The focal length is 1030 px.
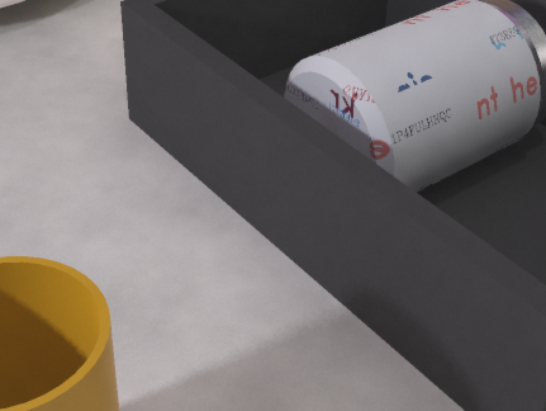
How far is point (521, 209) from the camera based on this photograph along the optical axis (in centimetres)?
52.6

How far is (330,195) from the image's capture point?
1.470 ft

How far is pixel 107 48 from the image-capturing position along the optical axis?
2.134ft

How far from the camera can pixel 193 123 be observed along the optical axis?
1.730ft

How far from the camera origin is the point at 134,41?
0.546 m

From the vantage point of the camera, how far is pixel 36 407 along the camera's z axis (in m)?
0.299

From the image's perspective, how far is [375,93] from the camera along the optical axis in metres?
0.467

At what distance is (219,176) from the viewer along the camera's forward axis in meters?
0.525

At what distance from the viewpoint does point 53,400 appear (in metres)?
0.301
